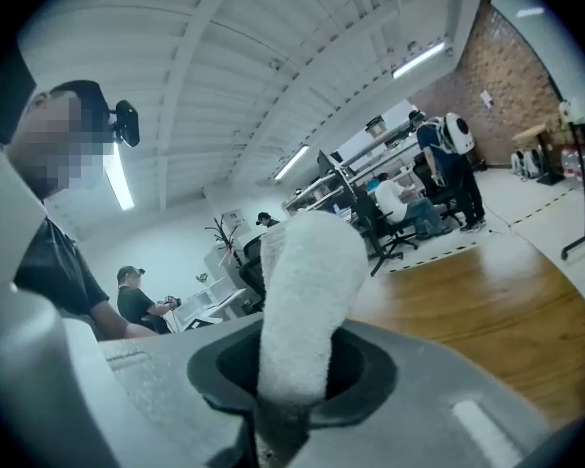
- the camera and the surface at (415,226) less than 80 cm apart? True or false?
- False.
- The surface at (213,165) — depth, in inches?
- 102.4 in.
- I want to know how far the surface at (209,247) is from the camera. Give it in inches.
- 108.2 in.
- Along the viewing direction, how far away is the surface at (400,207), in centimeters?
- 182.8 cm.
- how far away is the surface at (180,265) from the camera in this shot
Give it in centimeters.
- 230.4 cm.
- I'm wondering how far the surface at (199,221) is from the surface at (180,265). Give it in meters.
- 0.968 m.
